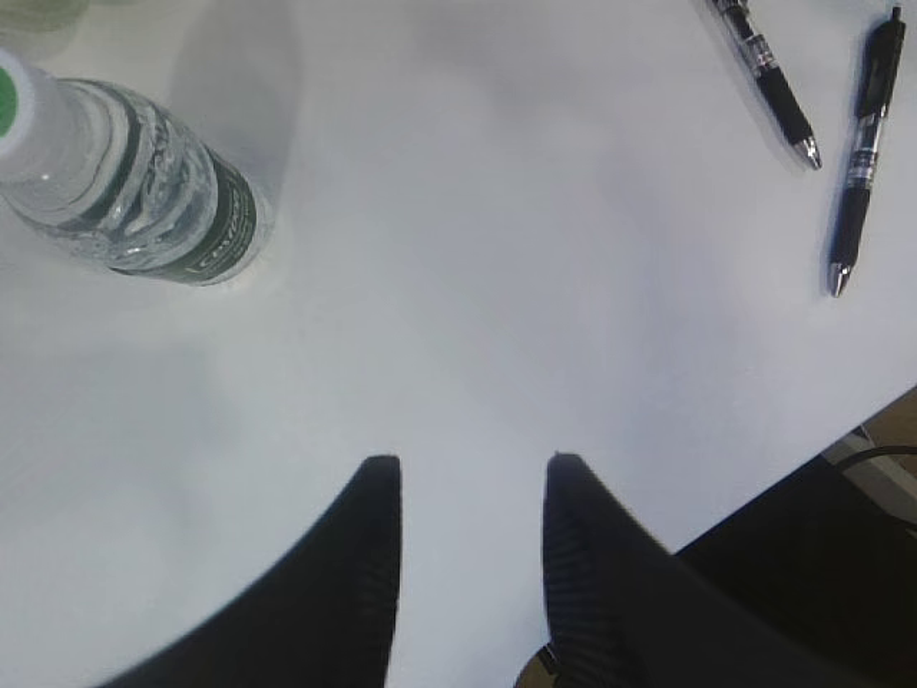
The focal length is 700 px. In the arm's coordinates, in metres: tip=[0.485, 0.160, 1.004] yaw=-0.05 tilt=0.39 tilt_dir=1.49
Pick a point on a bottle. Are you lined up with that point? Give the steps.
Bottle: pixel (103, 171)
Where the gripper would land: (461, 394)
Error right in the picture ≈ -0.109 m
Error up in the picture ≈ 0.079 m
Picture right, in the arm's axes = (cos(yaw), sin(yaw)) = (cos(-0.05), sin(-0.05)) = (0.999, -0.050)
Picture up, in the arm's axes = (-sin(yaw), cos(yaw)) = (0.050, 0.999)
Move = error right * picture right + error up * picture up = -0.109 * (0.999, -0.050) + 0.079 * (0.050, 0.999) = (-0.105, 0.084) m
Goal = tip + move = (0.485, 0.160) + (-0.105, 0.084) = (0.380, 0.244) m
Distance to move = sqrt((-0.105)^2 + 0.084^2) = 0.134 m
Lined up (within 0.02 m)? 0.134 >= 0.02, so no
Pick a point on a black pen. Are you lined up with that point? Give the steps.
Black pen: pixel (886, 42)
Where the gripper would land: (461, 394)
Error right in the picture ≈ 0.209 m
Error up in the picture ≈ 0.177 m
Picture right, in the arm's axes = (cos(yaw), sin(yaw)) = (cos(-0.05), sin(-0.05)) = (0.999, -0.050)
Picture up, in the arm's axes = (-sin(yaw), cos(yaw)) = (0.050, 0.999)
Move = error right * picture right + error up * picture up = 0.209 * (0.999, -0.050) + 0.177 * (0.050, 0.999) = (0.218, 0.166) m
Goal = tip + move = (0.485, 0.160) + (0.218, 0.166) = (0.703, 0.326) m
Distance to move = sqrt(0.218^2 + 0.166^2) = 0.274 m
Lined up (within 0.02 m)? 0.274 >= 0.02, so no
